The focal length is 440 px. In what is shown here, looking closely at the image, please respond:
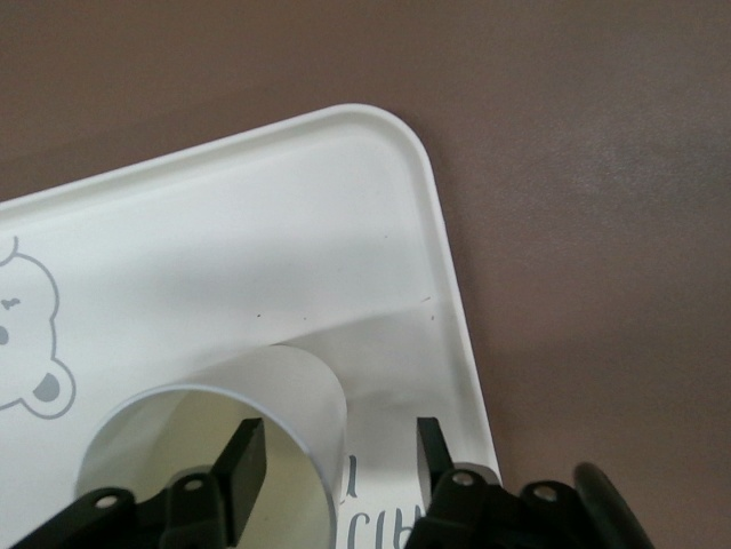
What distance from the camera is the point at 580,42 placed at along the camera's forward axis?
17.7 cm

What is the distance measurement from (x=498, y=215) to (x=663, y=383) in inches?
3.93

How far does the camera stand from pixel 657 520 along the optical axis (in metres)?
0.191

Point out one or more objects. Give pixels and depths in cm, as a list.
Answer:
- tray [230, 229]: 19.8 cm

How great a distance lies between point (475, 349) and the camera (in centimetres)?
19.3

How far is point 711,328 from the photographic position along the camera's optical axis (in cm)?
18.2

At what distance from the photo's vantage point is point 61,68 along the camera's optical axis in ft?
0.660

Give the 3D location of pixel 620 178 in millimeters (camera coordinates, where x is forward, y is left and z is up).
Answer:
(180, -104, 40)

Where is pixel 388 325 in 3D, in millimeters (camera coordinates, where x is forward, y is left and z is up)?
(194, -9, -21)

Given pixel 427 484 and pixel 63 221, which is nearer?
pixel 427 484

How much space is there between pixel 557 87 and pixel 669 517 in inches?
7.48

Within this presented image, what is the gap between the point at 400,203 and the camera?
18.8 centimetres

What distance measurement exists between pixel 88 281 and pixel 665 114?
0.863 feet

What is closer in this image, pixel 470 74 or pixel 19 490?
pixel 470 74

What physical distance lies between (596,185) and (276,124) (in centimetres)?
13.5

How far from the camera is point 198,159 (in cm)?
19.1

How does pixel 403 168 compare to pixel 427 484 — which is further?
pixel 403 168

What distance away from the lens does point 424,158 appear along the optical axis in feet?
0.581
